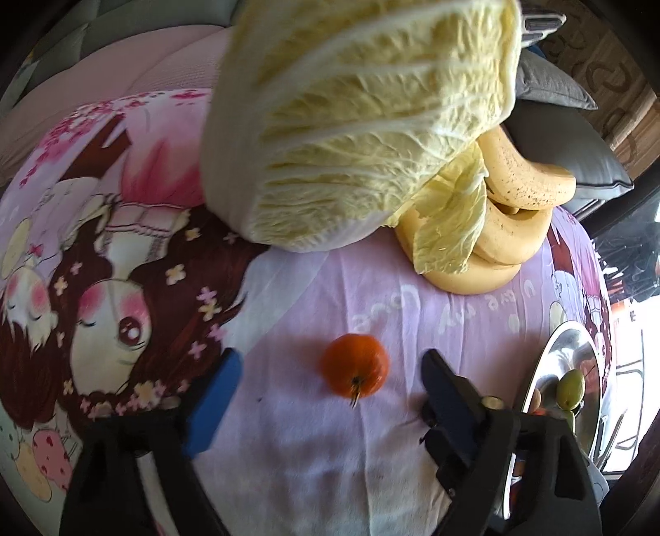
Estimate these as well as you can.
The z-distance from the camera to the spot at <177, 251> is 14.6 cm.
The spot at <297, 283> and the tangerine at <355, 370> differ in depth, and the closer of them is the tangerine at <355, 370>.
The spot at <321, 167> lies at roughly 7.1 cm from the camera.
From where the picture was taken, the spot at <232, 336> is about 13.9 cm away.
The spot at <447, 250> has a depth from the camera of 9.6 cm.
